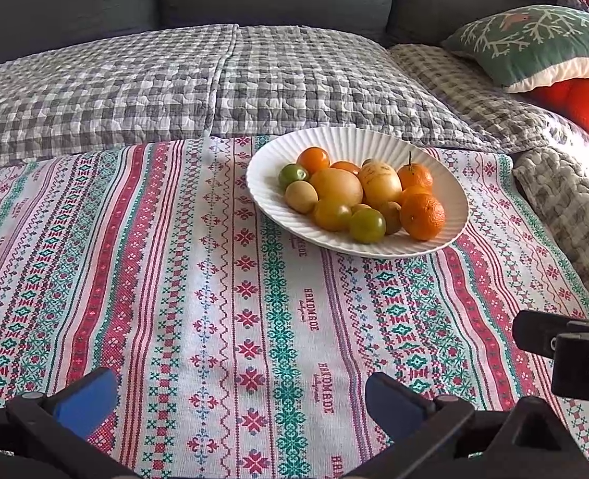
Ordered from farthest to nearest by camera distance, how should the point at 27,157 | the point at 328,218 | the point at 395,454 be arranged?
the point at 27,157
the point at 328,218
the point at 395,454

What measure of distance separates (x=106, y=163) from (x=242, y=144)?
0.164 meters

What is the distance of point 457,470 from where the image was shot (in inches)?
2.29

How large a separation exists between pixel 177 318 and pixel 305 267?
0.368ft

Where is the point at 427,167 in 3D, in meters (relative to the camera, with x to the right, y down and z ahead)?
(0.144, -0.080, 0.399)

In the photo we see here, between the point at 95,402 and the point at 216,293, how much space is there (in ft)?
0.612

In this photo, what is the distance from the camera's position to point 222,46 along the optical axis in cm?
65.3

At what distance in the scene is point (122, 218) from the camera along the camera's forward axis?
0.345 metres

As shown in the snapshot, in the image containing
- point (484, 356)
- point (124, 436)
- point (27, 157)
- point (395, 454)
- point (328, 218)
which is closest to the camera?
point (395, 454)

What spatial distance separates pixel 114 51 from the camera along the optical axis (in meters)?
0.656

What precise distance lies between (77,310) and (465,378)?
301 mm

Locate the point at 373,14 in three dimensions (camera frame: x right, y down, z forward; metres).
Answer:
(0.207, -0.547, 0.819)

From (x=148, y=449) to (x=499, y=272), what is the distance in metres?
0.323

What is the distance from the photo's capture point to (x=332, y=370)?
0.248 meters

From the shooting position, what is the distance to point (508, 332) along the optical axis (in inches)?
10.92

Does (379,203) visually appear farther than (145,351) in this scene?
Yes

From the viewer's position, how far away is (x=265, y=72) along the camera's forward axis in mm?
521

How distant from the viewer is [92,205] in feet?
1.194

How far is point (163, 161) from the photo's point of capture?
42.1 centimetres

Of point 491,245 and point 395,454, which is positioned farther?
point 491,245

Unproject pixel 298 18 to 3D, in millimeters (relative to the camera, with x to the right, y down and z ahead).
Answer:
(26, -524, 815)

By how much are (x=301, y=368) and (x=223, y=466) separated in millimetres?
84

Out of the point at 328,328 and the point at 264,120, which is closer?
the point at 328,328
